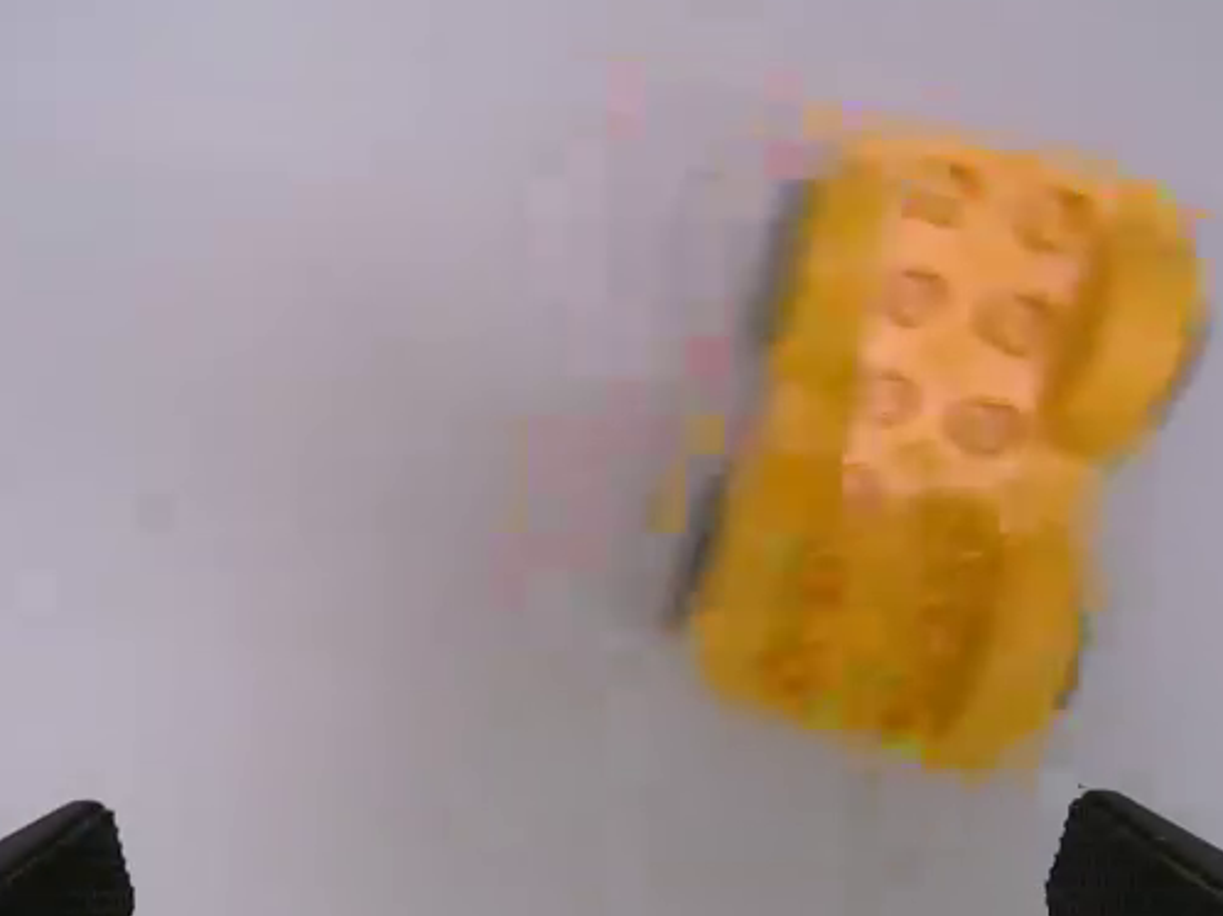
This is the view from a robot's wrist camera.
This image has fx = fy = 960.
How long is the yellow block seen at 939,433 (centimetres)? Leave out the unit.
8.2

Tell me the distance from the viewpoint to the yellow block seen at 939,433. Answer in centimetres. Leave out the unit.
12.7

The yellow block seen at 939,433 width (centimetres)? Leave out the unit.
4.7

